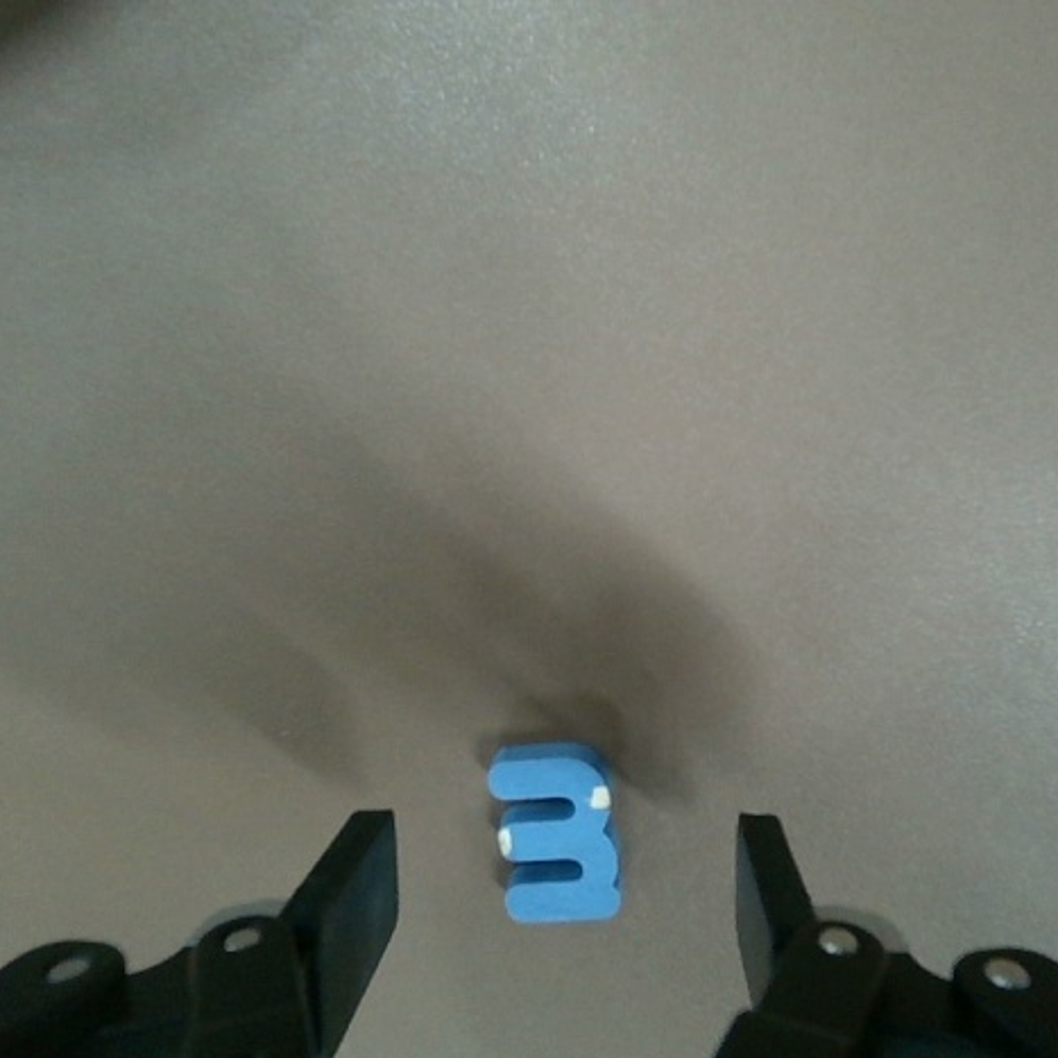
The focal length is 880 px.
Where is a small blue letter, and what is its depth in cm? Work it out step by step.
Position in the image: (553, 837)
Edge pixels: (544, 745), (567, 920)
Apparent size = sqrt((567 - 544)^2 + (920 - 745)^2) = 177 px
Actual size ≈ 3.7 cm
Distance = focal length * actual size / apparent size = 880 * 3.7 / 177 = 18.4 cm
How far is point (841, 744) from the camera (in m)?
0.176
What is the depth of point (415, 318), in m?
0.164
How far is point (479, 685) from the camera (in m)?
0.179
